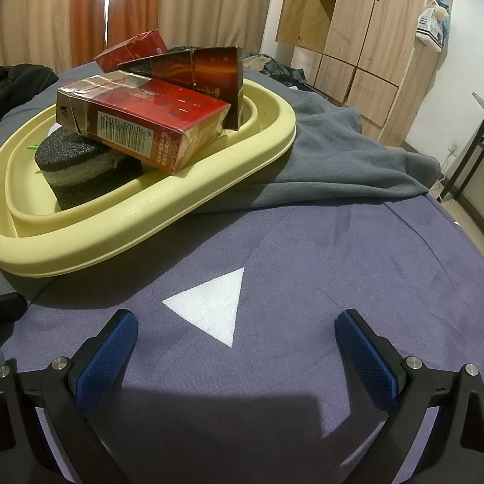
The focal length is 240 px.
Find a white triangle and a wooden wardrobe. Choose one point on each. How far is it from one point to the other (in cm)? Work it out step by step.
White triangle: at (209, 306), depth ~ 11.6 cm
Wooden wardrobe: at (359, 50), depth ~ 102.5 cm
Difference across the image ~ 149.1 cm
Depth difference = 102.5 - 11.6 = 90.9 cm
Total distance = sqrt(difference across the image**2 + depth difference**2) = sqrt(149.1**2 + 90.9**2) = 174.6 cm
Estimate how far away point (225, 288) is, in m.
0.124
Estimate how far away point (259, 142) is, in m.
0.124
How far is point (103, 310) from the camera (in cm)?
10.7
